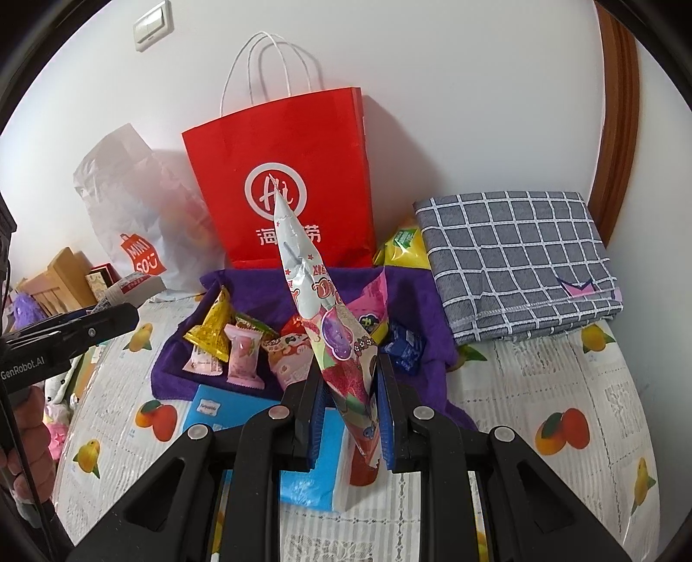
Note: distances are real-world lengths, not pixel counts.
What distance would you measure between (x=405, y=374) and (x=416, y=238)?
7.91 inches

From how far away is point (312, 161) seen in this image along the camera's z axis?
0.276 metres

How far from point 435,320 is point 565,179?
385mm

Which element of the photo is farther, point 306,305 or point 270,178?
point 270,178

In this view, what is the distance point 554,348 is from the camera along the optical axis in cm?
26.6

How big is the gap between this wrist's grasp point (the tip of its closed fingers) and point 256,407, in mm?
127

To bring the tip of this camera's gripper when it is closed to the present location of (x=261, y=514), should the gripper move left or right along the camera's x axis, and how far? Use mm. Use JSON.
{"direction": "left", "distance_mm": 20}

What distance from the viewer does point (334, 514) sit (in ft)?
0.580

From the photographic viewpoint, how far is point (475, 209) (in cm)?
35.8

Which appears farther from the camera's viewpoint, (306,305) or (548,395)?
(548,395)

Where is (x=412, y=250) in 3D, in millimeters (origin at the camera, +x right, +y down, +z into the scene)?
(86, -62, 365)

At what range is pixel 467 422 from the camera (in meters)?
0.213

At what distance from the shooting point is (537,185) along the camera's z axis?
1.177 feet

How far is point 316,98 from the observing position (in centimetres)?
22.7

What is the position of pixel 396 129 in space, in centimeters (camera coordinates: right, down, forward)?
(6.6, -24.5, 33.6)

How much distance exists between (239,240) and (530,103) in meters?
0.508

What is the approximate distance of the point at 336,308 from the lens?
100 millimetres

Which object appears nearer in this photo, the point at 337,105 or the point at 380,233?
the point at 337,105

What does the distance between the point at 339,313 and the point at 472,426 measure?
20.3cm

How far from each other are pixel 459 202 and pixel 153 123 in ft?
1.818

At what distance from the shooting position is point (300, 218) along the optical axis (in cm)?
32.9

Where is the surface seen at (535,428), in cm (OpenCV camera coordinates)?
(19.0, 13.8, 20.2)

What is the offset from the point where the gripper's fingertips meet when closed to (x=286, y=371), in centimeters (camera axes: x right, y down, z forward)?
(-6.2, 3.6, 11.0)

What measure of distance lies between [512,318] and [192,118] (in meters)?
0.561

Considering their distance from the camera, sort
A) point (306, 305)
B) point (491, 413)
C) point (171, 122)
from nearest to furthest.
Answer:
point (306, 305) < point (491, 413) < point (171, 122)

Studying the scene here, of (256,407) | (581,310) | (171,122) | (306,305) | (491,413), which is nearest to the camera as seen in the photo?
(306,305)

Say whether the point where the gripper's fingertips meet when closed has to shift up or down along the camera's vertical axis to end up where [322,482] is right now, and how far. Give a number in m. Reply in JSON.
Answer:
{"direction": "down", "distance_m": 0.098}
